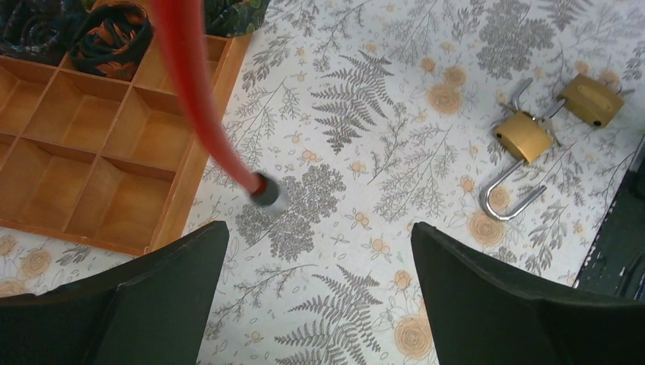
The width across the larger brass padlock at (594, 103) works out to 6.6 cm.
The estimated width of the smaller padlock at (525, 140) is 5.7 cm.
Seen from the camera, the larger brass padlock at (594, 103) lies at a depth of 41.4 cm.
